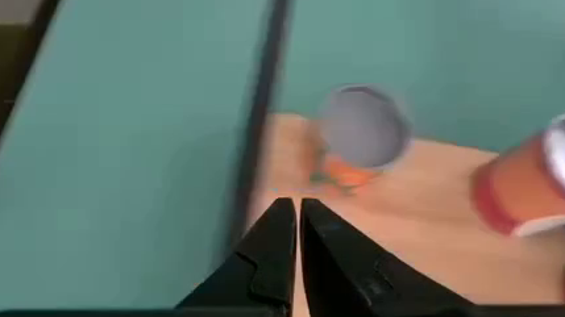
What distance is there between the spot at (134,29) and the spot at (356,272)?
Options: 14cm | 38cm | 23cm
38cm
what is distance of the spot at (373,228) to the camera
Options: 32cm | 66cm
32cm
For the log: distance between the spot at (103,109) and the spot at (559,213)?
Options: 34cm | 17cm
34cm
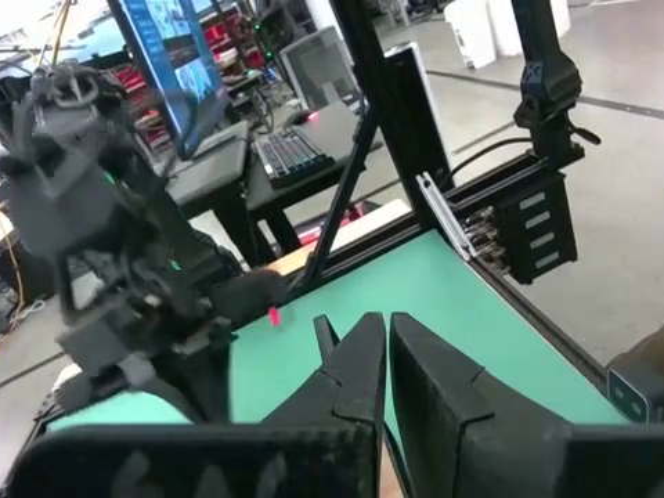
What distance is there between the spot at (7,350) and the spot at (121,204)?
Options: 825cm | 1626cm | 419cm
419cm
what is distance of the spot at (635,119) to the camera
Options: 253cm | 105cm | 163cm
253cm
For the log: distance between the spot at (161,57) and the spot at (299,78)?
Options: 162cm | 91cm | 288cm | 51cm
288cm
